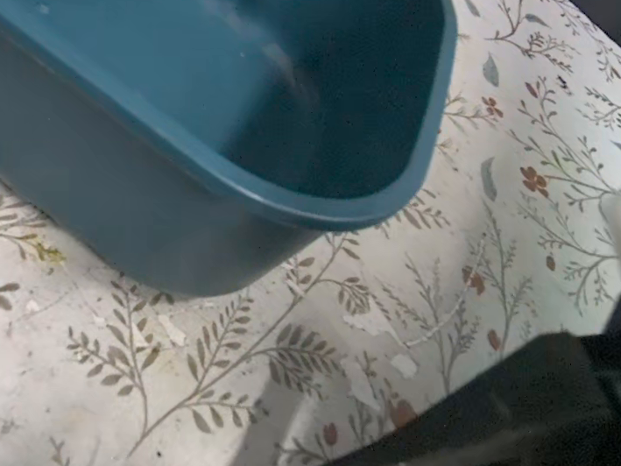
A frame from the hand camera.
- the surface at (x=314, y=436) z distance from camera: 18.3 cm
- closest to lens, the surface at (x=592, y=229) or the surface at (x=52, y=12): The surface at (x=52, y=12)
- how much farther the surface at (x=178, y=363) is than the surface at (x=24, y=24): 6.1 cm
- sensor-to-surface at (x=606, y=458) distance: 14.6 cm
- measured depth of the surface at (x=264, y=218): 12.5 cm
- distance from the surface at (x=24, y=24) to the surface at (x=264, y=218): 6.0 cm
